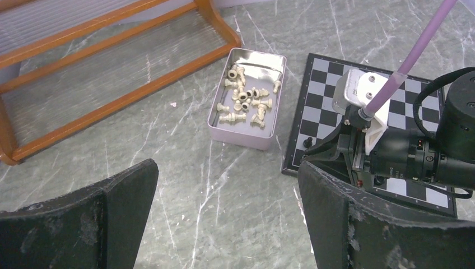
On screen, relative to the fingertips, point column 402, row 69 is higher.
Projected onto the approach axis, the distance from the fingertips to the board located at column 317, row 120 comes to 23.2 cm.
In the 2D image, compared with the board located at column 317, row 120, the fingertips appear lower.
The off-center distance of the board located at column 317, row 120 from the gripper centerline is 15.6 cm right.
